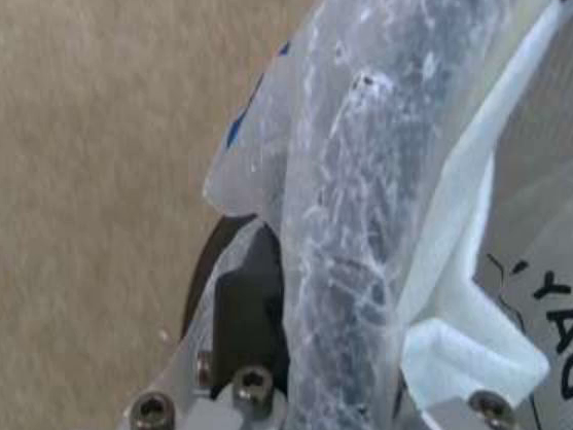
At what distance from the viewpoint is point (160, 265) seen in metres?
0.374

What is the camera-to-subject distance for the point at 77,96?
392 mm

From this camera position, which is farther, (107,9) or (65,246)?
(107,9)

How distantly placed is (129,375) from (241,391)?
275 millimetres

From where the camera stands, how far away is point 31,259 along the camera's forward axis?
349 millimetres

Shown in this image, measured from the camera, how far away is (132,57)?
41.5cm

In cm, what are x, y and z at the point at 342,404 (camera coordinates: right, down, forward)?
(1.0, 2.6, 9.2)

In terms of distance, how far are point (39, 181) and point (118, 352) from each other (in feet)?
0.382

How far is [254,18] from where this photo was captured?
1.495 feet

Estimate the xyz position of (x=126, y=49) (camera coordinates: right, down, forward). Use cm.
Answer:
(-13.4, -10.3, 41.5)

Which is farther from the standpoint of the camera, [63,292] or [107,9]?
[107,9]

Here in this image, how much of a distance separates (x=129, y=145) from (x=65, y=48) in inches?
3.25

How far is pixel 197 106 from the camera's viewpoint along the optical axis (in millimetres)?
418

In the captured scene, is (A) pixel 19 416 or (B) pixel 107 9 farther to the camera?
(B) pixel 107 9

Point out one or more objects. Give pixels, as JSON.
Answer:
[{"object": "trash bin", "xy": [350, 233]}]

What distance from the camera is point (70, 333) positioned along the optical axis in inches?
13.48

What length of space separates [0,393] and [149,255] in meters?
0.127

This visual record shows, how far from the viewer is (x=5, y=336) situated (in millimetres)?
330
